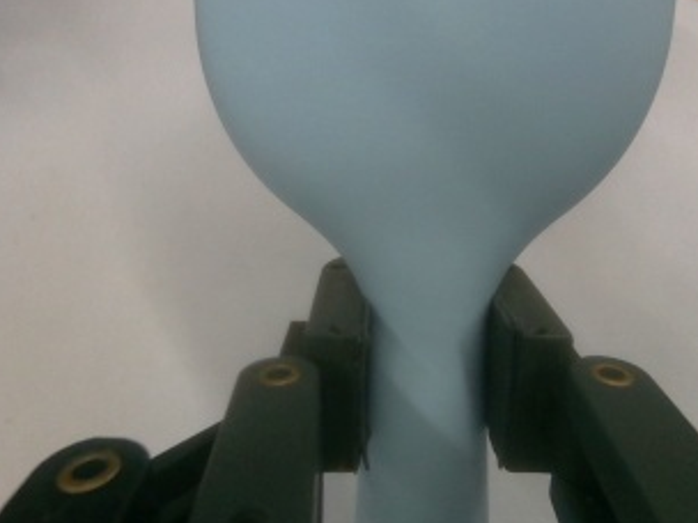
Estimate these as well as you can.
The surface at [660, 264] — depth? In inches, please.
7.4 inches

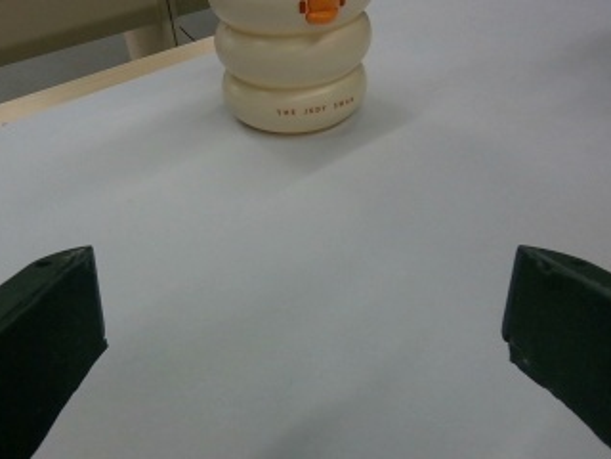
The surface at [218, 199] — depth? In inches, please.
9.5 inches

